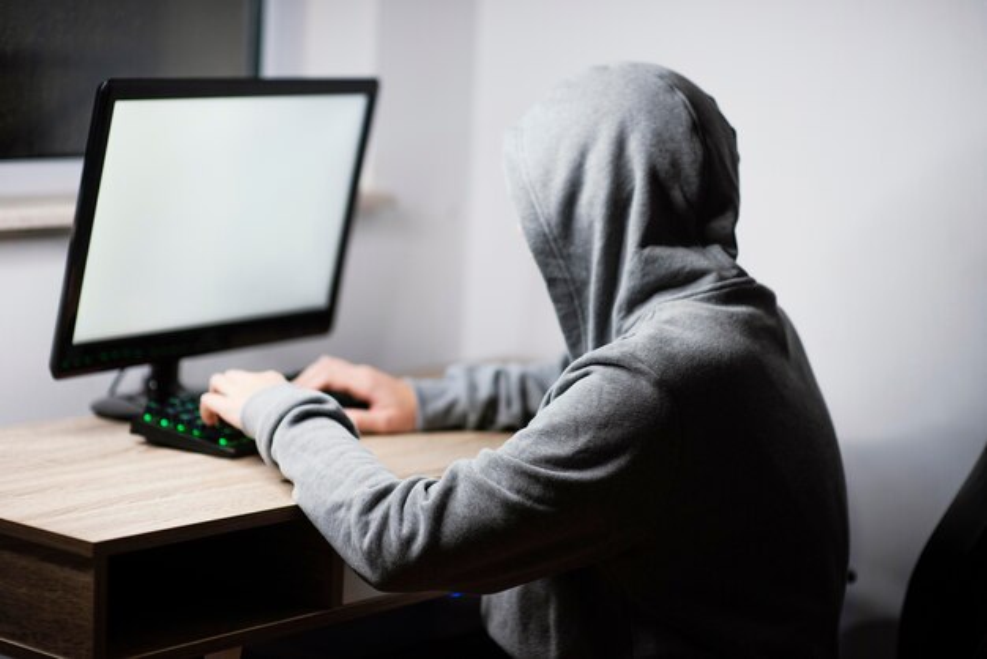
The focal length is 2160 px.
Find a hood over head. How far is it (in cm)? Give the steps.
Location: (625, 196)
Edges: (609, 341), (637, 63)
Size in pixels = sqrt((637 - 609)^2 + (341 - 63)^2) = 279 px
True size ≈ 30.7 cm
Depth = focal length * true size / size in pixels = 2160 * 30.7 / 279 = 237.7 cm
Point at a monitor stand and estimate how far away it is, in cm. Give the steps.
Location: (139, 399)
Edges: (96, 415), (177, 372)
Size in pixels = sqrt((177 - 96)^2 + (415 - 372)^2) = 92 px
True size ≈ 11.5 cm
Depth = focal length * true size / size in pixels = 2160 * 11.5 / 92 = 270.0 cm
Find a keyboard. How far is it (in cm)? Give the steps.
Location: (194, 429)
Edges: (131, 429), (365, 407)
Size in pixels = sqrt((365 - 131)^2 + (429 - 407)^2) = 235 px
True size ≈ 27.6 cm
Depth = focal length * true size / size in pixels = 2160 * 27.6 / 235 = 253.7 cm
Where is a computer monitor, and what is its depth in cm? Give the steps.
Location: (208, 221)
Edges: (60, 376), (360, 79)
Size in pixels = sqrt((360 - 60)^2 + (376 - 79)^2) = 422 px
True size ≈ 52.3 cm
Depth = focal length * true size / size in pixels = 2160 * 52.3 / 422 = 267.7 cm
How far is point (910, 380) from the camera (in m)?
2.80
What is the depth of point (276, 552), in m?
2.44
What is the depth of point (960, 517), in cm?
248.7
